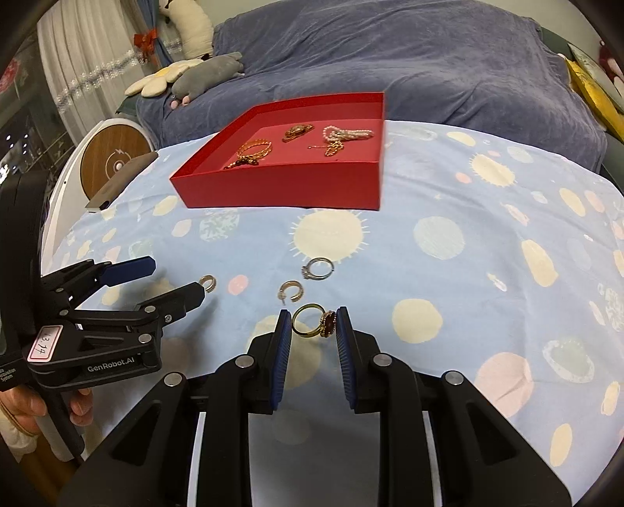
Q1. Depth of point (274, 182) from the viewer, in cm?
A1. About 21.4cm from the camera.

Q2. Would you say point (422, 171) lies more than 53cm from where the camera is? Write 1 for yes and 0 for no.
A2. 0

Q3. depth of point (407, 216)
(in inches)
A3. 7.9in or so.

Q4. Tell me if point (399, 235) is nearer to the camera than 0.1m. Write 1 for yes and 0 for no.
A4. 0

